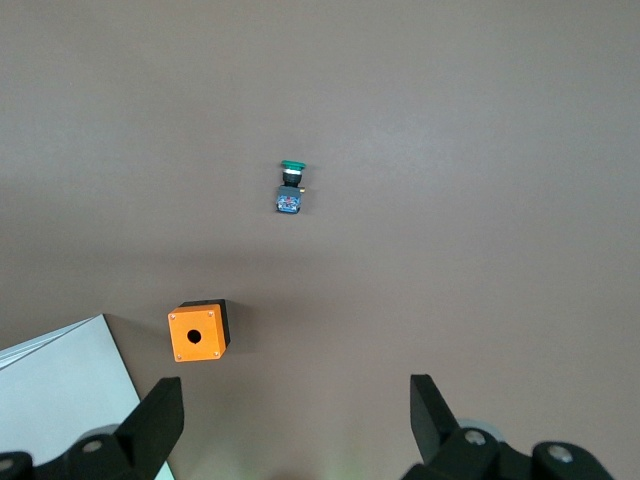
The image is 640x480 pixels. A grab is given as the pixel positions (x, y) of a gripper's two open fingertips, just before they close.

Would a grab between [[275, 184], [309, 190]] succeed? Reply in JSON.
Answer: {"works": true}

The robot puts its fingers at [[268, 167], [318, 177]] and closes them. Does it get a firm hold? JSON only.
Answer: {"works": true}

